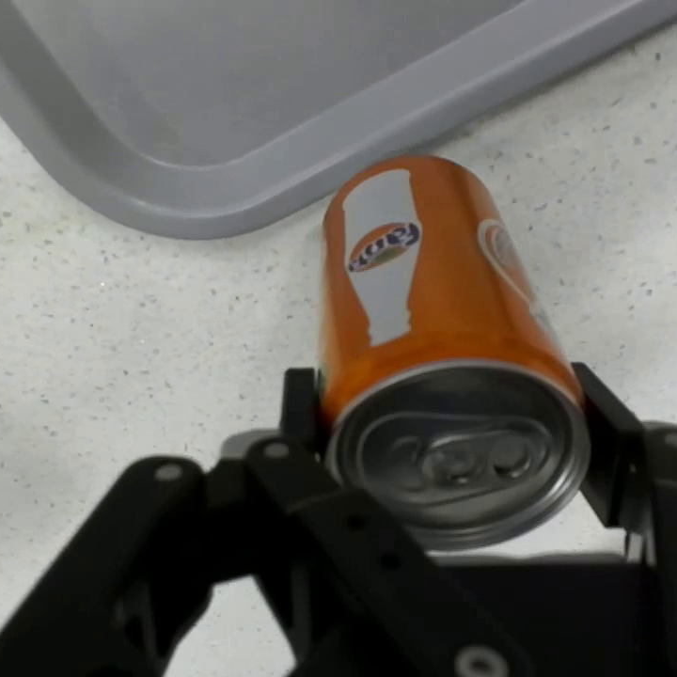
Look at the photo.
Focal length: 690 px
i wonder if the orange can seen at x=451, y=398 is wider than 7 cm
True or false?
False.
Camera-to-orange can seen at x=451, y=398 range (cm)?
Approximately 14.0 cm.
